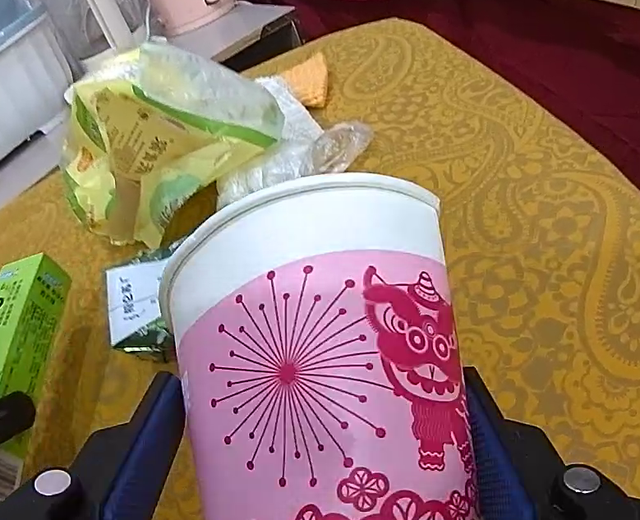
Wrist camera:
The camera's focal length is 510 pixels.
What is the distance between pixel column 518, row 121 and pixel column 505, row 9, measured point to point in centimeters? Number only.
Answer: 35.1
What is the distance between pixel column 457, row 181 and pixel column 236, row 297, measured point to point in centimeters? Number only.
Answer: 22.6
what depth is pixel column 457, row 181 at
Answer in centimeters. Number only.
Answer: 29.6
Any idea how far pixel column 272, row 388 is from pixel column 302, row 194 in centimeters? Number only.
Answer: 4.0
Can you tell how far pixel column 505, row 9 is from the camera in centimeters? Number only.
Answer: 56.4
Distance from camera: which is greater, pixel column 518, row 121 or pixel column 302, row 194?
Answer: pixel column 518, row 121
